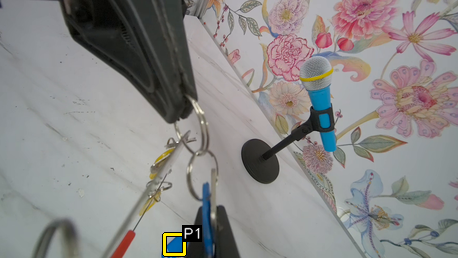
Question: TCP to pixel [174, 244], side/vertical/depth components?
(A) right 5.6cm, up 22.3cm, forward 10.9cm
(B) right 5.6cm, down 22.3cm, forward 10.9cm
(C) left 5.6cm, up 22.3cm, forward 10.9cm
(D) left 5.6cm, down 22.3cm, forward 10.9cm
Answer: D

